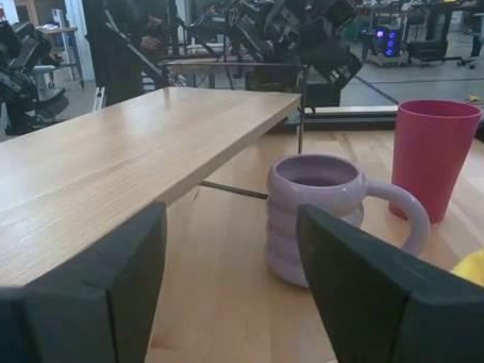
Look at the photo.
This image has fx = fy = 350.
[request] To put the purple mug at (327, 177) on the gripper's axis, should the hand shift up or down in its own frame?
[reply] Move the gripper down.
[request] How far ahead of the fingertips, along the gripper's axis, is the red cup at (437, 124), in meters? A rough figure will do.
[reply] The red cup at (437, 124): 0.26m.
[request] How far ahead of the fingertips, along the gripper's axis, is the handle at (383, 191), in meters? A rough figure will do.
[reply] The handle at (383, 191): 0.18m.
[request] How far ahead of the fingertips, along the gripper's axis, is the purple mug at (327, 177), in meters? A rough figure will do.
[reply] The purple mug at (327, 177): 0.21m.
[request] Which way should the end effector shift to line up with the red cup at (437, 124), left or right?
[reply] For the red cup at (437, 124), it's right.
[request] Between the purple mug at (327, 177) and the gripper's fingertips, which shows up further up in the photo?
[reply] In the photo, the purple mug at (327, 177) appears further up.
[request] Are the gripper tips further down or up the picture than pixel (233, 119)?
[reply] The gripper tips are further down in the picture.
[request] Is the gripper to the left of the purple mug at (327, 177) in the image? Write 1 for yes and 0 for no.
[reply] 1
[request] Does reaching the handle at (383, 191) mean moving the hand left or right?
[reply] Hmm, right.
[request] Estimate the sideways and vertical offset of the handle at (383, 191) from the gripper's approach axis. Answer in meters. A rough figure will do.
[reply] The gripper should go 0.15m right and 0.06m down.
